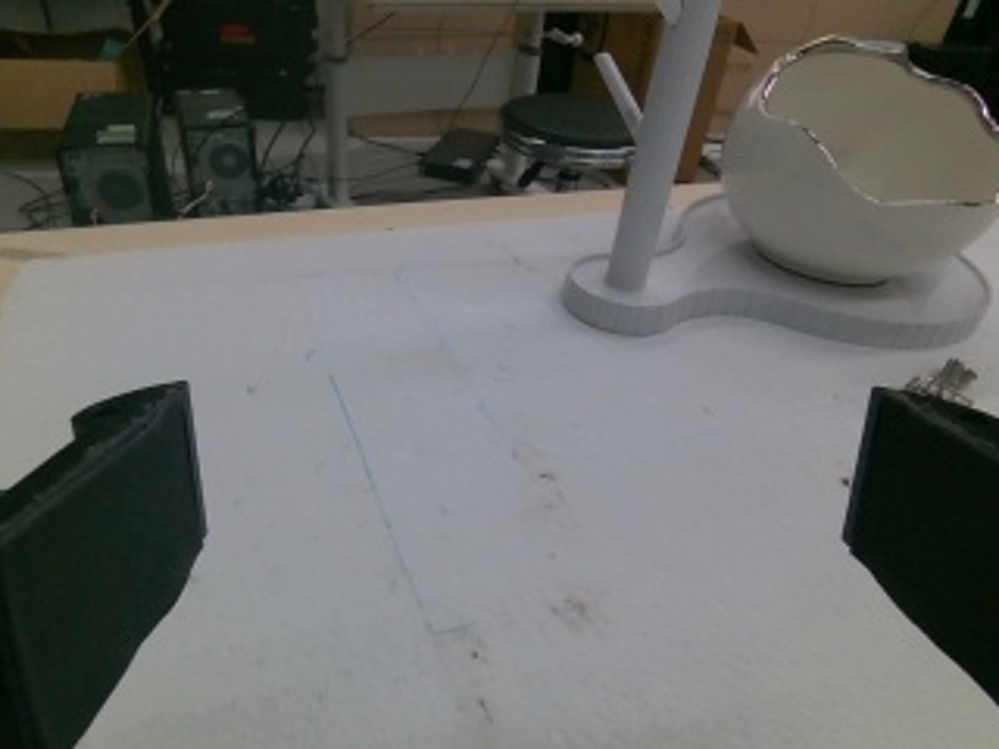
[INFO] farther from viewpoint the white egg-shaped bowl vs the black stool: the black stool
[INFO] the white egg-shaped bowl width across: 12 centimeters
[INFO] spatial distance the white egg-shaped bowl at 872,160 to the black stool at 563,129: 94 centimeters
